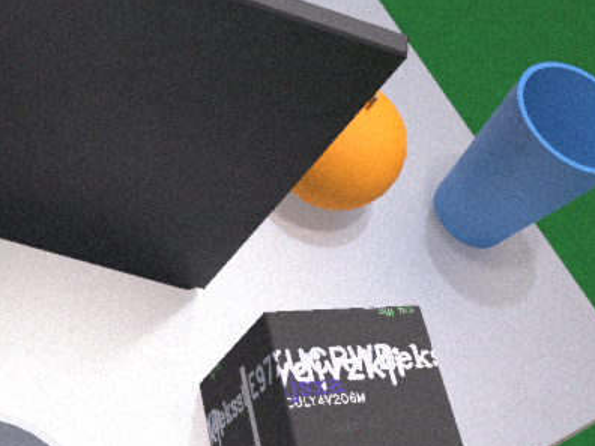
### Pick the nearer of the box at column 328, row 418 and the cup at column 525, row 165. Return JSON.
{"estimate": "box"}

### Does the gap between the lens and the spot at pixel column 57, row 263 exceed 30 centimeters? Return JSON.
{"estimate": true}

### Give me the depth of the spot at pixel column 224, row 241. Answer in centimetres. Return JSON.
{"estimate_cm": 38}

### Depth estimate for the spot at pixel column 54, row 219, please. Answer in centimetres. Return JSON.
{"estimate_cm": 38}

